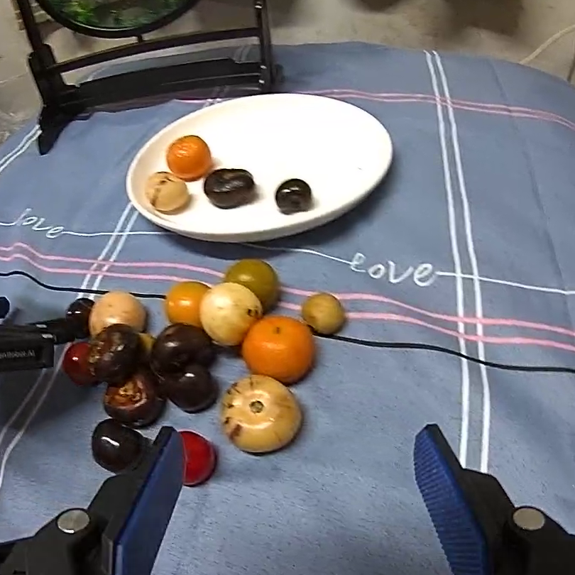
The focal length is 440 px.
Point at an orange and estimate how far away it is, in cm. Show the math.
Pixel: (278, 347)
Edges: (245, 336), (313, 358)
Apparent size = sqrt((313 - 245)^2 + (358 - 336)^2) = 71 px
Physical size ≈ 4.4 cm
Depth = focal length * physical size / apparent size = 440 * 4.4 / 71 = 27.3 cm
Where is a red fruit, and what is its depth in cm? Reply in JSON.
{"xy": [199, 453], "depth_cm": 23.3}
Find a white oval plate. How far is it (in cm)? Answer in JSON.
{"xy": [326, 142], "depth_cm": 43.3}
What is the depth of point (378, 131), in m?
0.402
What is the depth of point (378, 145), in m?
0.394
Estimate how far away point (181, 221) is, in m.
0.375
